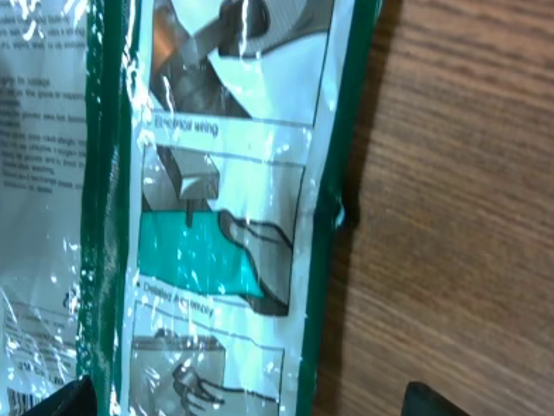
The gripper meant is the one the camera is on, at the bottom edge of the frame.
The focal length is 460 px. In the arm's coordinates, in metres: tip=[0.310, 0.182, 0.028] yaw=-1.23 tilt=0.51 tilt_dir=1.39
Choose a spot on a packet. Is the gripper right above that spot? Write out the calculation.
Packet: at (226, 61)
Going straight down, the gripper lands at: (293, 352)
Gap right in the image: about -0.018 m
Gap up in the image: about 0.073 m
Image right, in the arm's axes = (cos(yaw), sin(yaw)) = (cos(-1.23), sin(-1.23)) = (0.334, -0.942)
Image up, in the arm's axes = (-sin(yaw), cos(yaw)) = (0.942, 0.334)
Move = gap right * image right + gap up * image up = -0.018 * (0.334, -0.942) + 0.073 * (0.942, 0.334) = (0.063, 0.041) m
Goal = tip + move = (0.310, 0.182) + (0.063, 0.041) = (0.373, 0.223) m
Distance to move = sqrt(0.063^2 + 0.041^2) = 0.075 m
Lined up (within 0.02 m)? 0.075 >= 0.02, so no
